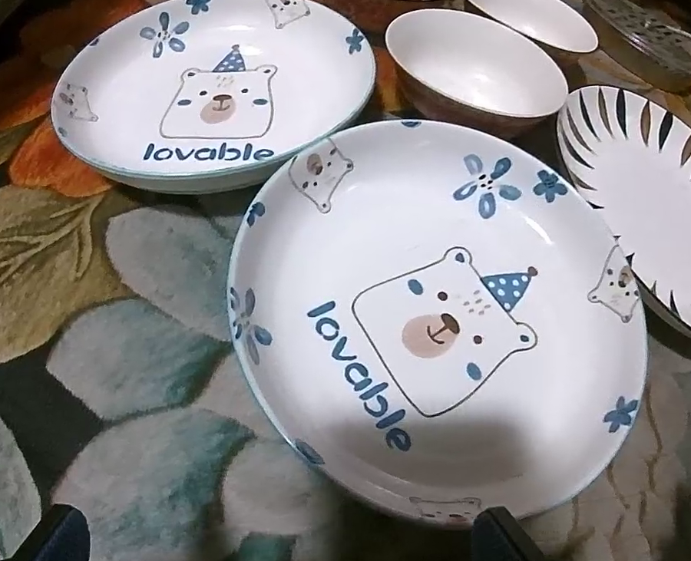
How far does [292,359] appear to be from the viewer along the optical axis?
0.191 meters

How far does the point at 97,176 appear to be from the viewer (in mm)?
246

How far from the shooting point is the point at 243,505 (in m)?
0.170

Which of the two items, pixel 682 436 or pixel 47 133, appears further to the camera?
pixel 47 133

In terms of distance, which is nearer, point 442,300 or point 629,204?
point 442,300

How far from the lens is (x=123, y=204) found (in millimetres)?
237

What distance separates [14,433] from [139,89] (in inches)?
8.71

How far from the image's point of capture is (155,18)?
0.279 metres

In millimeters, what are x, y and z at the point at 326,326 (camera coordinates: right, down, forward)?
(-8, 20, 203)

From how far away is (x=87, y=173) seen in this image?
247 millimetres

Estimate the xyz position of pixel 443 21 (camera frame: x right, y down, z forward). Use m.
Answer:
(0.068, -0.173, 0.276)

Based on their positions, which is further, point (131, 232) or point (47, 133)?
point (47, 133)

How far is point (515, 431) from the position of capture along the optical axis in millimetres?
188

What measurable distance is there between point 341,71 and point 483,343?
0.596 feet

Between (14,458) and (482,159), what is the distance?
0.900 feet

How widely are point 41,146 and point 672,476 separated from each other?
0.422 m

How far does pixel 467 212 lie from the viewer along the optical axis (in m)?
0.242

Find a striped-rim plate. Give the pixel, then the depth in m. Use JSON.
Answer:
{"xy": [670, 216], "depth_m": 0.277}
